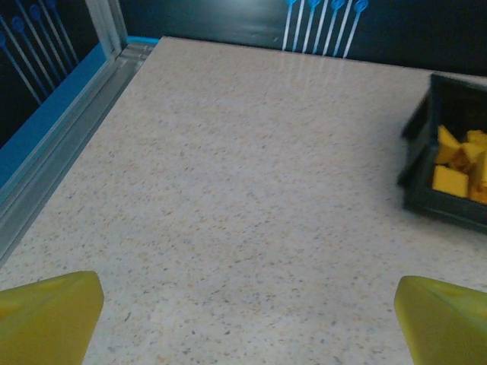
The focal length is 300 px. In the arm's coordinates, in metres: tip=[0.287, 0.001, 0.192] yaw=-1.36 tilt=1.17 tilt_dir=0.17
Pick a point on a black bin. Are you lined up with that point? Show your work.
Black bin: pixel (453, 103)
Where the gripper would land if lowered straight down: below the picture
Offset right in the picture ≈ 0.269 m
Offset up in the picture ≈ 0.283 m
Picture right, in the arm's axes = (cos(yaw), sin(yaw)) = (cos(-1.36), sin(-1.36)) = (0.209, -0.978)
Picture up, in the arm's axes = (-sin(yaw), cos(yaw)) = (0.978, 0.209)
Move = offset right × picture right + offset up × picture up = 0.269 × (0.209, -0.978) + 0.283 × (0.978, 0.209) = (0.333, -0.204) m
Goal = tip + move = (0.287, 0.001) + (0.333, -0.204) = (0.620, -0.203) m
Distance to move = √(0.333² + (-0.204)²) = 0.391 m
Lined up (within 0.02 m)? 0.391 ≥ 0.02, so no
